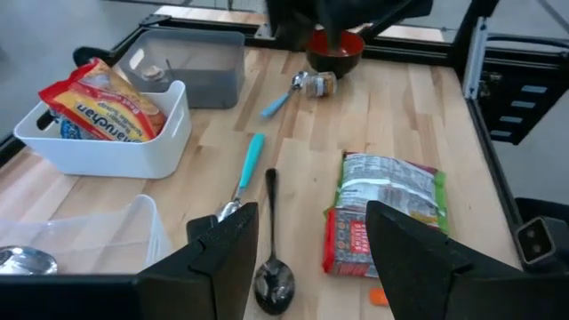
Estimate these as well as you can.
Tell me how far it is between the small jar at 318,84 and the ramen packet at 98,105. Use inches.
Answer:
14 inches
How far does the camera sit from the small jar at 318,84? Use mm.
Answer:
526 millimetres
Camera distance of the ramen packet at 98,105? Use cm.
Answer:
38 centimetres
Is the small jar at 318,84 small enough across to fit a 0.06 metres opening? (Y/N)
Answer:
Y
